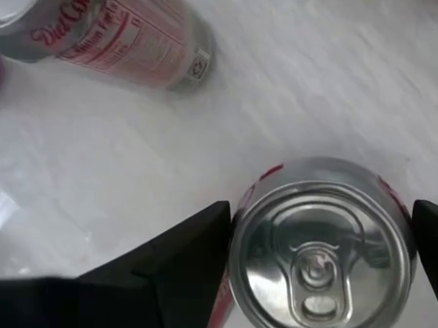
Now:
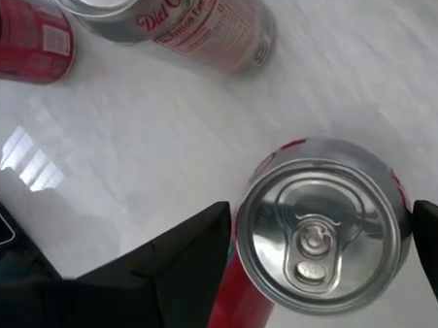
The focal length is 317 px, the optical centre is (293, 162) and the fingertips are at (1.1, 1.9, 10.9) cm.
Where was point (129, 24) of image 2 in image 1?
[23, 39]
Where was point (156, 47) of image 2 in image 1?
[63, 63]
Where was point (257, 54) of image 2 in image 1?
[195, 69]
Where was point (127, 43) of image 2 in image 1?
[27, 59]
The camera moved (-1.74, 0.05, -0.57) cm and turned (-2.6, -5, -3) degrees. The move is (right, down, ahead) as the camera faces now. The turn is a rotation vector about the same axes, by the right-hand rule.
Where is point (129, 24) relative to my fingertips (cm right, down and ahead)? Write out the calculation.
In image 1: (23, 39)
Lens distortion: small
With the camera's turn undone = (23, 39) rotated by (2.6, 5, 3) degrees = (70, 18)
Parallax in x = 70 - 129 = -59 px
Pixels from centre = 70 - 293 = -223 px
Depth = (focal length * move right - pixels from centre * move ahead) / parallax = (317 * (-1.74) - (-223) * (-0.57)) / (-59) = (-551.58 - 127.11) / (-59) = -678.69 / (-59) = 11.5 cm
Right of the camera = (x - centre x) * depth / focal length = (129 - 293) * 11.5 / 317 = -5.9 cm
Down from the camera = (y - centre y) * depth / focal length = (24 - 162) * 11.5 / 317 = -5.0 cm
Offset = (right, down, depth) - fingertips = (-5.9, -5.0, 11.5) - (1.1, 1.9, 10.9) = (-7.0, -6.9, 0.6) cm
Would closing now pinch that exact spot? no
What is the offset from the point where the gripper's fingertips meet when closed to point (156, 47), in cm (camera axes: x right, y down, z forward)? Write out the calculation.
In image 1: (63, 63)
Lens distortion: small
With the camera's turn undone = (63, 63) rotated by (2.6, 5, 3) degrees = (105, 42)
Parallax in x = 105 - 156 = -51 px
Pixels from centre = 105 - 293 = -188 px
Depth = (focal length * move right - pixels from centre * move ahead) / parallax = (317 * (-1.74) - (-188) * (-0.57)) / (-51) = (-551.58 - 107.16) / (-51) = -658.74 / (-51) = 12.9 cm
Right of the camera = (x - centre x) * depth / focal length = (156 - 293) * 12.9 / 317 = -5.6 cm
Down from the camera = (y - centre y) * depth / focal length = (47 - 162) * 12.9 / 317 = -4.7 cm
Offset = (right, down, depth) - fingertips = (-5.6, -4.7, 12.9) - (1.1, 1.9, 10.9) = (-6.7, -6.6, 2.0) cm
Would closing now pinch that exact spot? no
